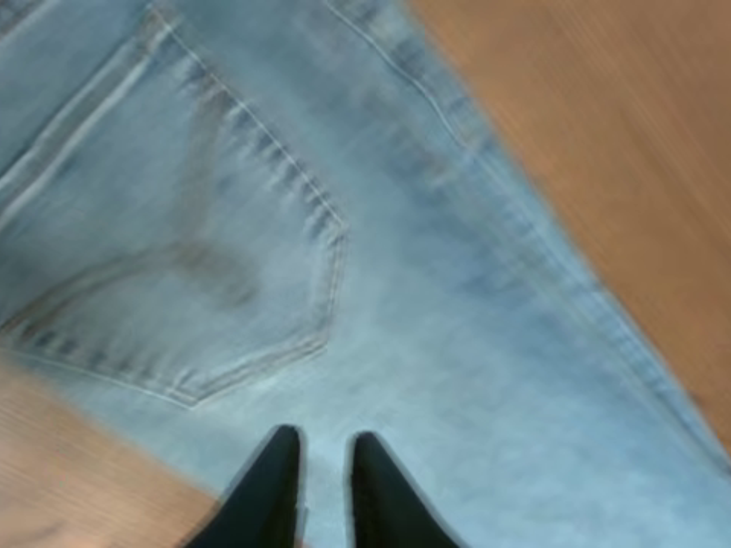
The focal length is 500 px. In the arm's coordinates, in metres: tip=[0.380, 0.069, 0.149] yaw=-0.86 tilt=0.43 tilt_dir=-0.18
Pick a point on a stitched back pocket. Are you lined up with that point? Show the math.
Stitched back pocket: at (192, 259)
Spot straight below the gripper: (222, 284)
Offset right in the image ≈ -0.013 m
Offset up in the image ≈ 0.013 m
Image right, in the arm's axes = (cos(yaw), sin(yaw)) = (cos(-0.86), sin(-0.86)) = (0.652, -0.758)
Image up, in the arm's axes = (-sin(yaw), cos(yaw)) = (0.758, 0.652)
Move = offset right × image right + offset up × image up = -0.013 × (0.652, -0.758) + 0.013 × (0.758, 0.652) = (0.001, 0.018) m
Goal = tip + move = (0.380, 0.069) + (0.001, 0.018) = (0.381, 0.087) m
Length of the move = √(0.001² + 0.018²) = 0.018 m
Lined up (within 0.02 m)? 0.018 < 0.02, so yes
